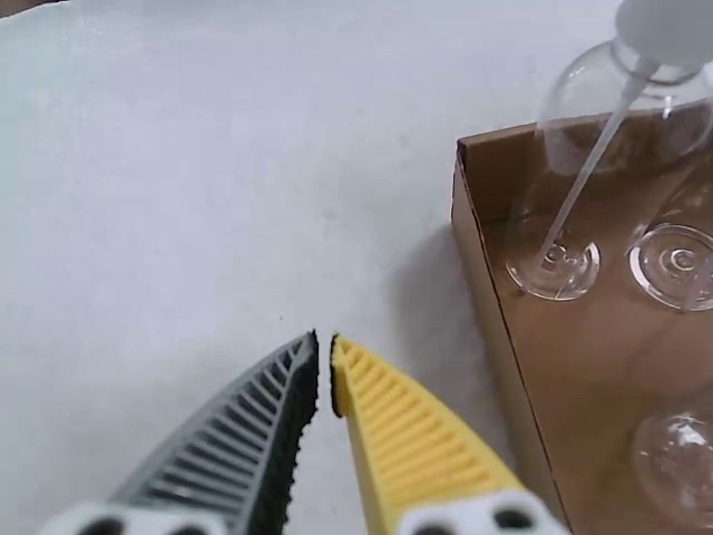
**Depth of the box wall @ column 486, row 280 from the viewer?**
151 millimeters.

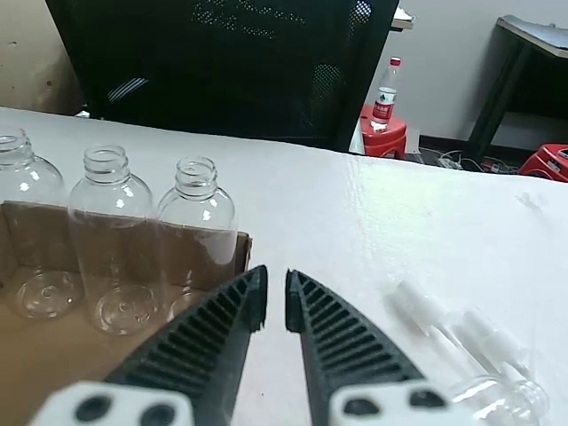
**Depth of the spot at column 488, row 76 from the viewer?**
1690 millimeters.

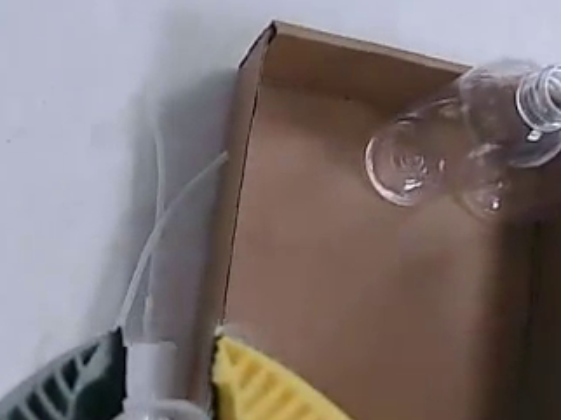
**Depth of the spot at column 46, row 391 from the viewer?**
111 millimeters.

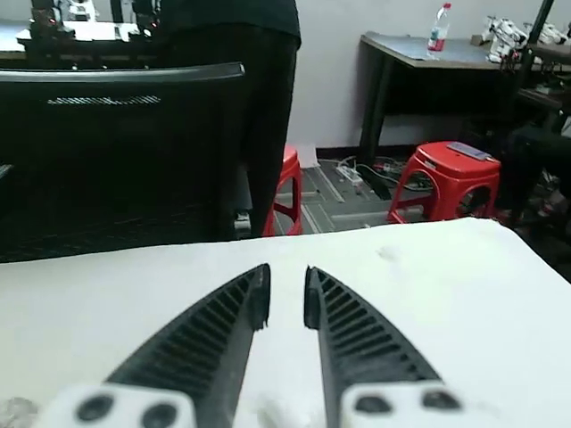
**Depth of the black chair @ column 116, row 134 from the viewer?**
518 millimeters.

